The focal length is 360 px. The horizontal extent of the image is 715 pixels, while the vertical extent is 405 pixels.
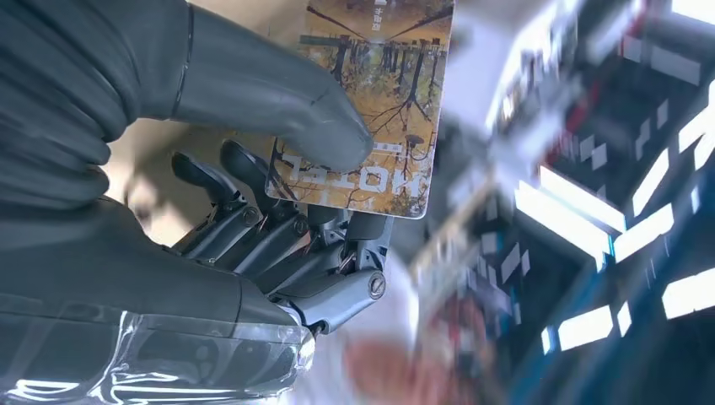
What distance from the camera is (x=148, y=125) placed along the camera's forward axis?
1.436ft

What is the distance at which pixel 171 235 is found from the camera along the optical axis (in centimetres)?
57.7

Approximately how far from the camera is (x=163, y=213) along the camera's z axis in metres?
0.537
